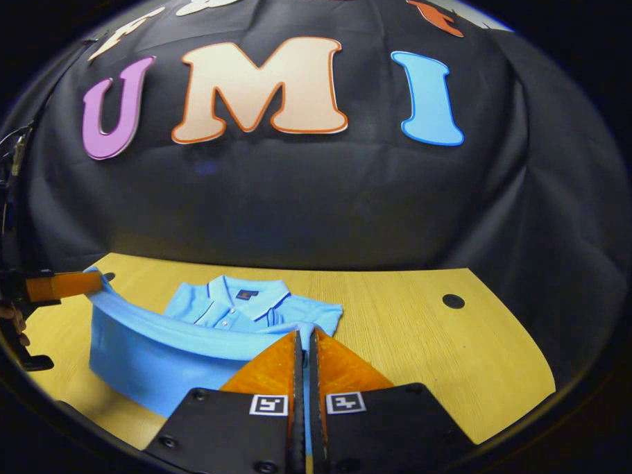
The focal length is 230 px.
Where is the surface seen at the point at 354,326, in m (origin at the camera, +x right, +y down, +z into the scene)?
(0.065, 0.168, 0.338)

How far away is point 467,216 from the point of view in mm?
510

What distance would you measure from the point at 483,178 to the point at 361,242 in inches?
16.37

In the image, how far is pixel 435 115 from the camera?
1.269 feet

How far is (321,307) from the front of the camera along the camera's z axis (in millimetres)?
363

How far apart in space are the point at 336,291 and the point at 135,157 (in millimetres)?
556

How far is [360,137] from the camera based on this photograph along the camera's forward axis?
0.40 m

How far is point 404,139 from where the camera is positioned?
408mm

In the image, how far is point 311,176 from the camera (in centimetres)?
42.4

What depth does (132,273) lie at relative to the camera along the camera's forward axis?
406 mm

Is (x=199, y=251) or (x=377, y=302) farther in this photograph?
(x=199, y=251)

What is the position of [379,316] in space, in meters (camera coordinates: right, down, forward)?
(0.115, 0.159, 0.361)

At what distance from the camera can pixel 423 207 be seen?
0.48 metres

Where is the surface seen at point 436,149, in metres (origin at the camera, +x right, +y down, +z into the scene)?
(0.279, -0.227, 0.422)

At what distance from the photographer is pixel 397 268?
0.55 metres

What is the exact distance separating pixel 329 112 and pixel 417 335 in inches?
19.21

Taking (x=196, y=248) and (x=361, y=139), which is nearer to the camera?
(x=361, y=139)

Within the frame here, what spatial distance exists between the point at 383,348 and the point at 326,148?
1.357 ft

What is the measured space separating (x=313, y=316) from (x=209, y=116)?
1.525ft

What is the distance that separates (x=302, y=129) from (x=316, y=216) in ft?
0.67
